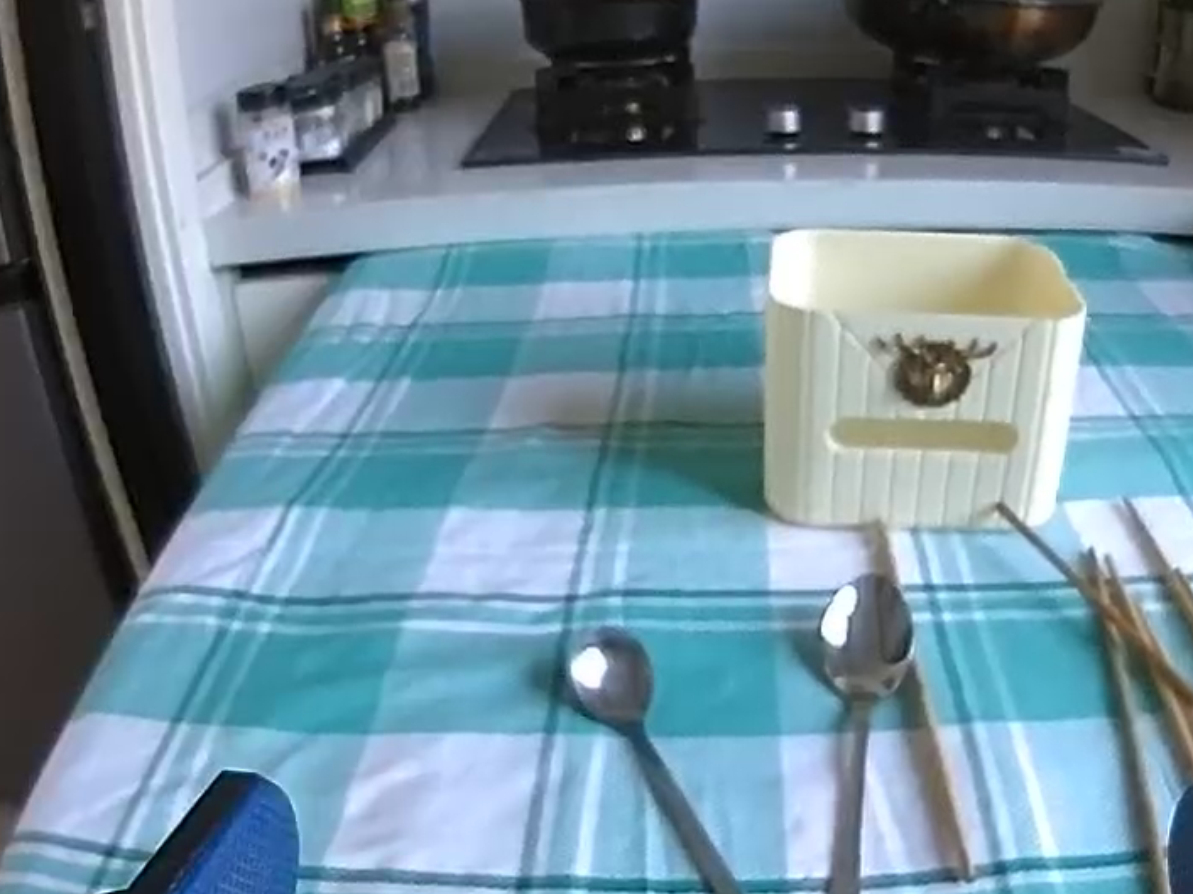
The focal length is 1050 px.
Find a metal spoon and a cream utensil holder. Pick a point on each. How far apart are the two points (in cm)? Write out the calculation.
Metal spoon: at (871, 622), depth ≈ 46.4 cm
Cream utensil holder: at (918, 355), depth ≈ 50.0 cm
Difference across the image ≈ 12.8 cm
Depth difference = 50.0 - 46.4 = 3.6 cm
Distance = √(difference across the image² + depth difference²) = √(12.8² + 3.6²) = 13.3 cm
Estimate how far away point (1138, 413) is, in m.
0.67
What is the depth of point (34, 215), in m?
0.81
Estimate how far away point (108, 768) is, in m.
0.40
